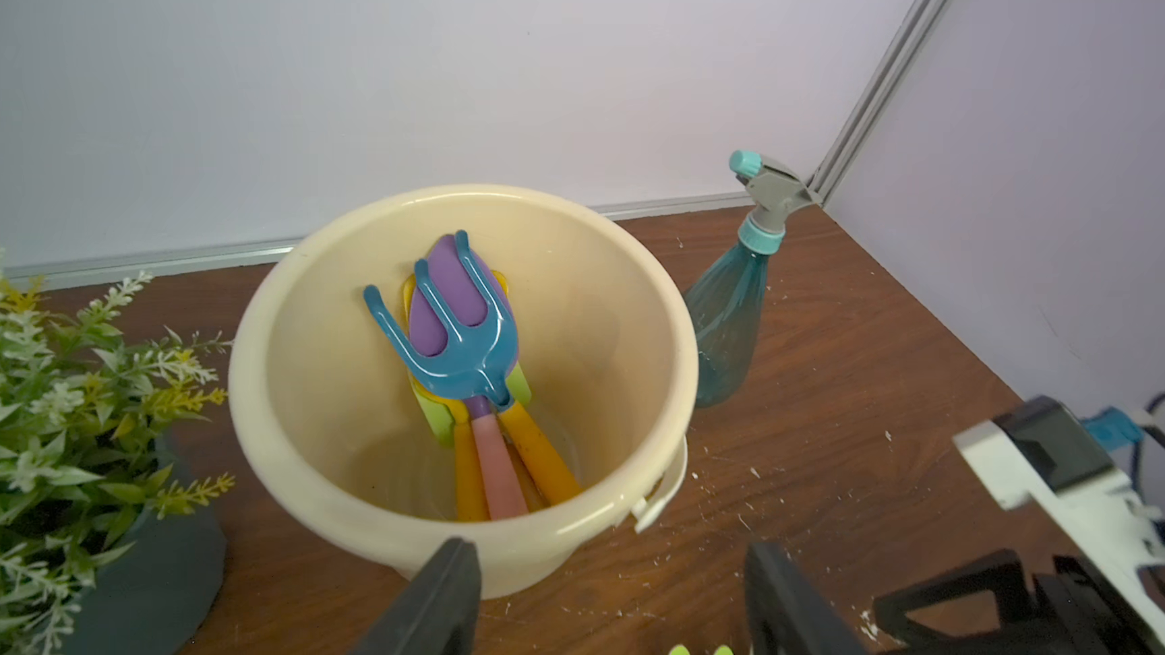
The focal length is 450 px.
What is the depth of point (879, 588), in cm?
35.6
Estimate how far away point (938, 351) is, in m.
0.56
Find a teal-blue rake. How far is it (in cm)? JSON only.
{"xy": [461, 365], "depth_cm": 28.8}
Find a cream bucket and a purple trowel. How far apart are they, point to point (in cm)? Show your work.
Cream bucket: pixel (294, 399), depth ≈ 20.1 cm
Purple trowel: pixel (451, 275), depth ≈ 29.2 cm
Offset across the image ≈ 6.5 cm
Depth offset = 29.2 - 20.1 = 9.1 cm
Distance = sqrt(offset across the image^2 + depth offset^2) = sqrt(6.5^2 + 9.1^2) = 11.2 cm
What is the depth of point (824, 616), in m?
0.07
